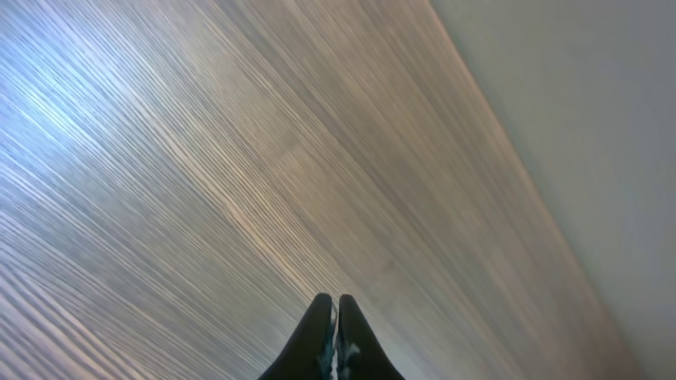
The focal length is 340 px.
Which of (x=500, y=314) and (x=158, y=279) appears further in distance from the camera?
(x=500, y=314)

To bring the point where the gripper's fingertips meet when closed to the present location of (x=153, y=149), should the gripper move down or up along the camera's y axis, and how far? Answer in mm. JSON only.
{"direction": "up", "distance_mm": 67}

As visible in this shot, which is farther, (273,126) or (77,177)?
(273,126)

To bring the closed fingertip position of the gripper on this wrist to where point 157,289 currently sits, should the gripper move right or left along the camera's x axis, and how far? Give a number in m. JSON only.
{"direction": "left", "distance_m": 0.138}

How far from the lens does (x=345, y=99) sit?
366mm

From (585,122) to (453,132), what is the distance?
0.546 feet

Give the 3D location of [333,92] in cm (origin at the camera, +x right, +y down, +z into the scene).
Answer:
(-0.6, -10.4, 35.9)

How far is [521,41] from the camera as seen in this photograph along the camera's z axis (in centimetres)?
41.6

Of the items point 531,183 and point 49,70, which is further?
point 531,183

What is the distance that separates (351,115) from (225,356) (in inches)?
10.16

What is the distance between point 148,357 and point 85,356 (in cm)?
4.0

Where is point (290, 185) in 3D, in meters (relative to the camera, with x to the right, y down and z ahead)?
(-0.045, -0.006, 0.326)

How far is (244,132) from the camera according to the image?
307 mm

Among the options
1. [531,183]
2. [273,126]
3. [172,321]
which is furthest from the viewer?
[531,183]

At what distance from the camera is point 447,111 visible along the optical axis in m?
0.447

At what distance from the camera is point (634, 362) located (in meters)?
0.658

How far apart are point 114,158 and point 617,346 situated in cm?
84.4

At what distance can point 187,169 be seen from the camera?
0.280 metres

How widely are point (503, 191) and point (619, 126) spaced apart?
154 millimetres

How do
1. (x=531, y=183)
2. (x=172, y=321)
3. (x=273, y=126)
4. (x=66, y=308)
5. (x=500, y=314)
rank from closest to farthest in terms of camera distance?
(x=66, y=308)
(x=172, y=321)
(x=273, y=126)
(x=500, y=314)
(x=531, y=183)

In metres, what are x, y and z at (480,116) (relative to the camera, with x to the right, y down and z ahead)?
(0.199, -0.105, 0.481)

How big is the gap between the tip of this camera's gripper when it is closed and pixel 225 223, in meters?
0.219

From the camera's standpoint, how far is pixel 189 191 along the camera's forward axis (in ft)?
0.916

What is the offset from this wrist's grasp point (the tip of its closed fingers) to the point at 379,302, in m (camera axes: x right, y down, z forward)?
(0.045, 0.085, 0.271)

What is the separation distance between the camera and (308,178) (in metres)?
0.336

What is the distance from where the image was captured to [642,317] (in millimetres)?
590

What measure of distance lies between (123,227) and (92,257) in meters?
0.027
